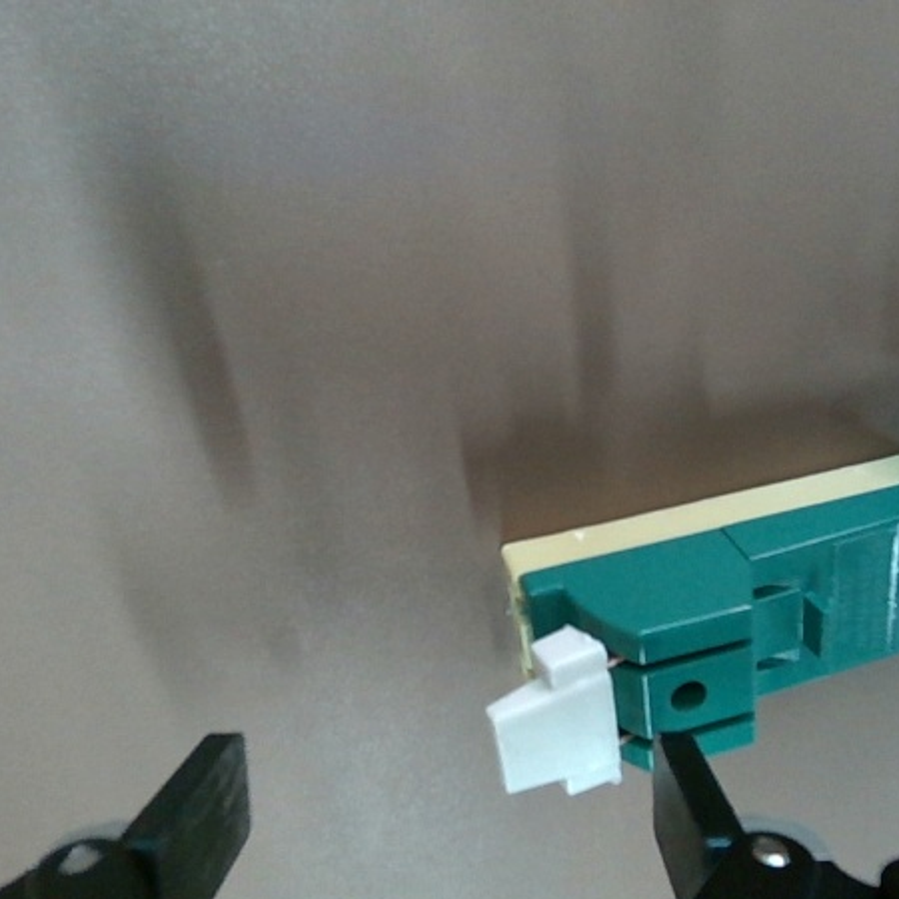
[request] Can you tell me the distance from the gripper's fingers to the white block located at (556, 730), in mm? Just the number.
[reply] 24
